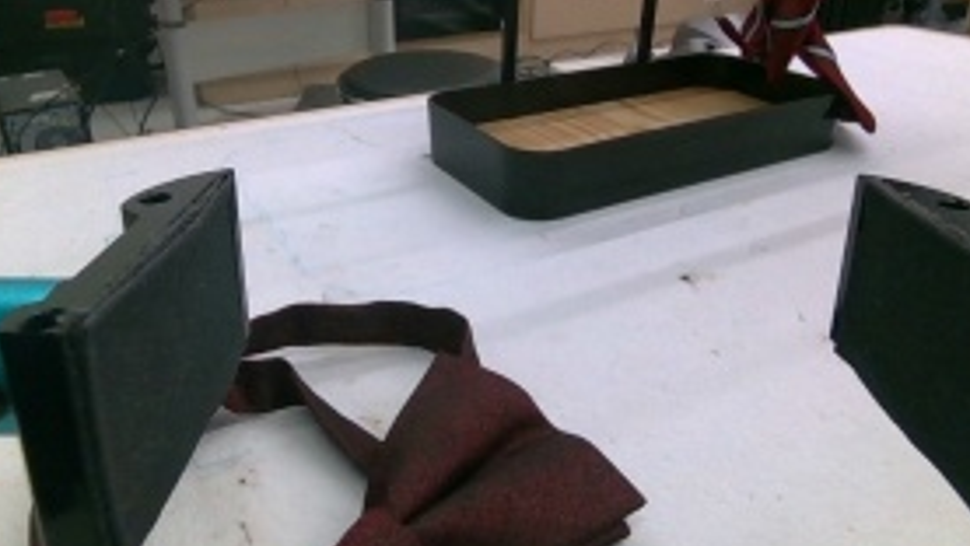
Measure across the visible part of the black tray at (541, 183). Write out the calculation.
True span ≈ 19.2 cm
Opposite edges: (437, 164), (828, 106)
Span in the image = sqrt((828 - 437)^2 + (164 - 106)^2) = 395 px
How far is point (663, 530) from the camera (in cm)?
16.7
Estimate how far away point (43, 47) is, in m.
2.41
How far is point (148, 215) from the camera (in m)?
0.09
